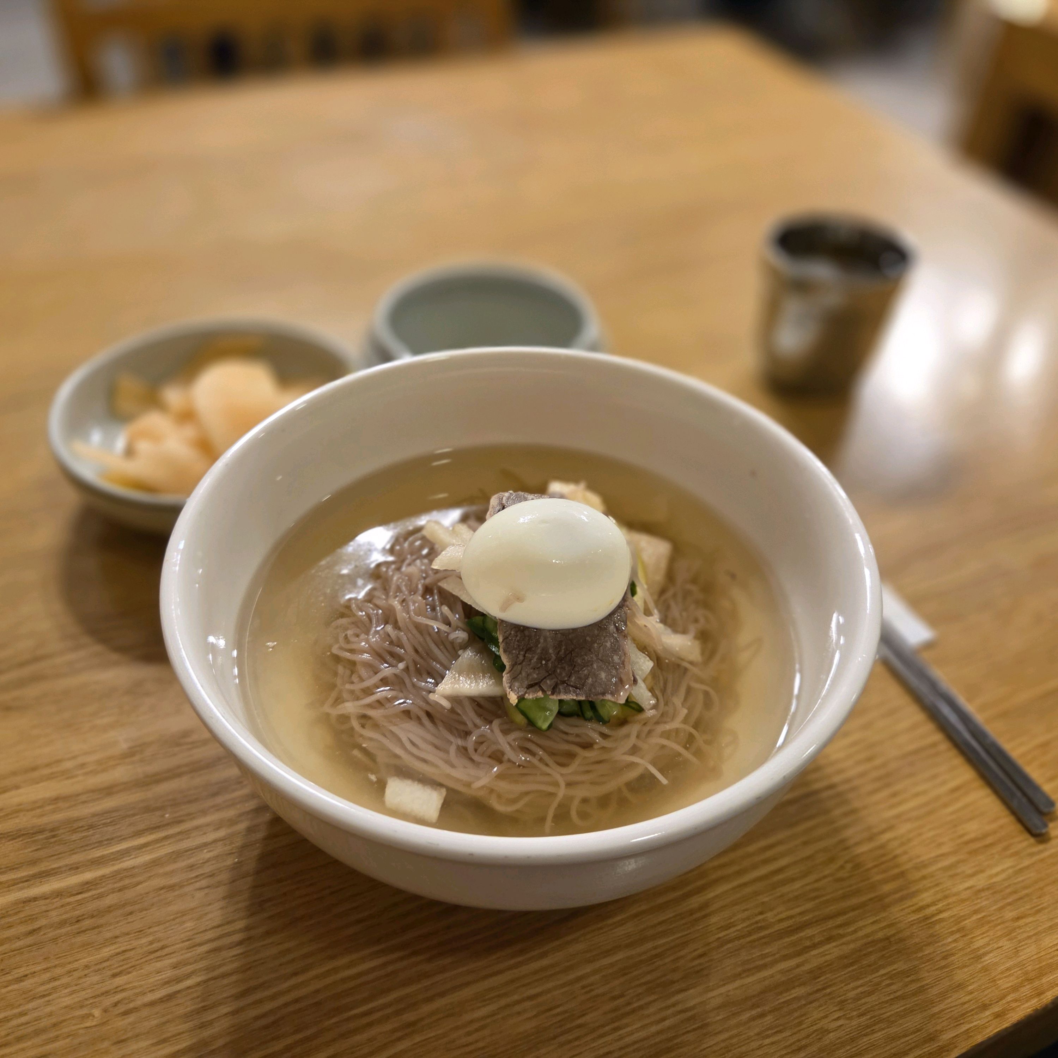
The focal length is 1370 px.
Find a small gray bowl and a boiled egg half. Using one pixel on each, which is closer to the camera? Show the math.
Small gray bowl: at (158, 367), depth ≈ 52.7 cm
Boiled egg half: at (548, 564), depth ≈ 35.1 cm
Compare the depths: 35.1 < 52.7
Closer: boiled egg half
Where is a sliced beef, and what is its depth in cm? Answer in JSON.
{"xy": [565, 649], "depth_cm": 36.1}
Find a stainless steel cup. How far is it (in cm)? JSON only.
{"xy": [826, 298], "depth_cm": 55.1}
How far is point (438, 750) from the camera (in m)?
0.376
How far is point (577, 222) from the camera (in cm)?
69.1
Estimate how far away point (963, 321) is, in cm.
64.2
